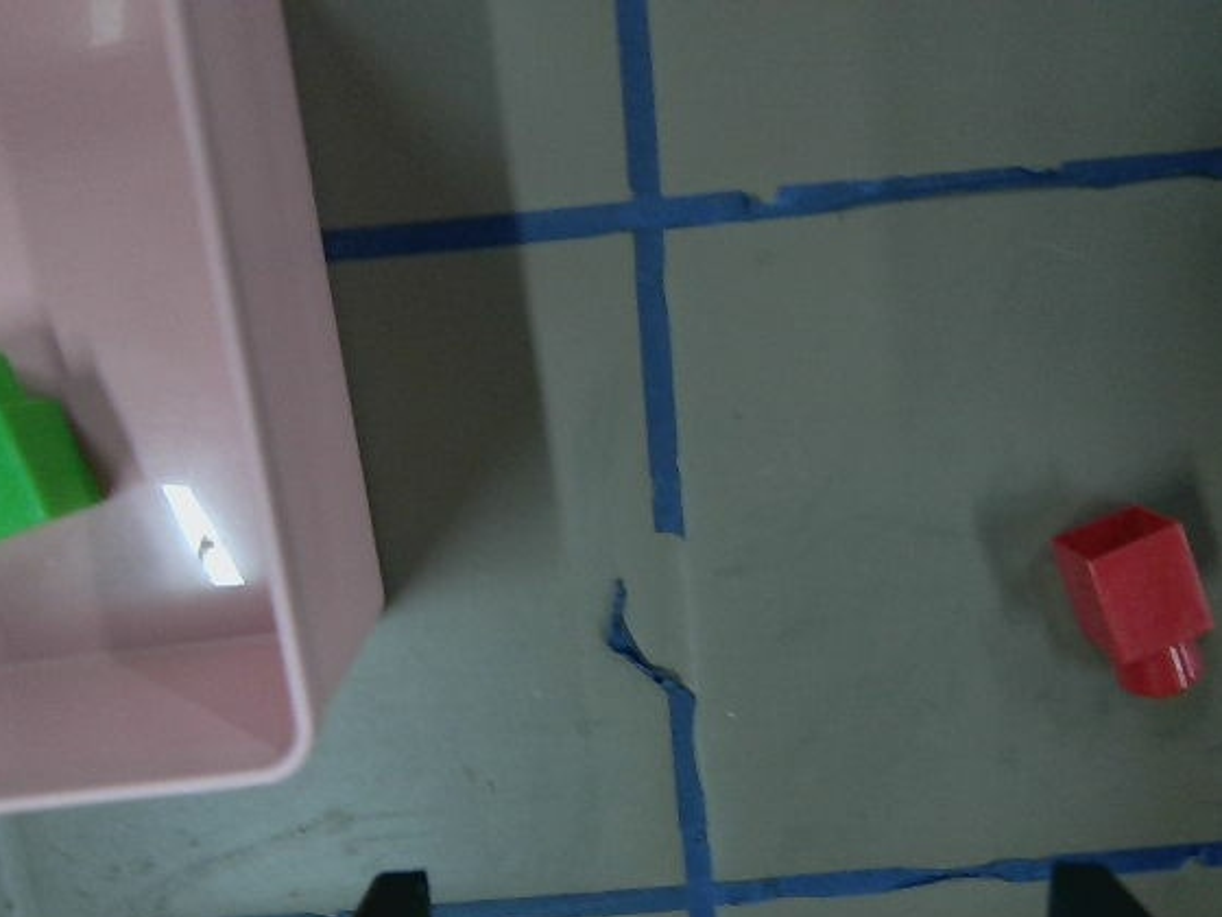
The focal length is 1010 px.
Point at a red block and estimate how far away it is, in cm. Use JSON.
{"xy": [1127, 566], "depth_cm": 31.3}
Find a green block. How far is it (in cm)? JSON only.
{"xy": [22, 468], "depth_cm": 30.6}
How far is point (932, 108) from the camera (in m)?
0.315
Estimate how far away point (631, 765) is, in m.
0.358
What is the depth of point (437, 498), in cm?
33.9
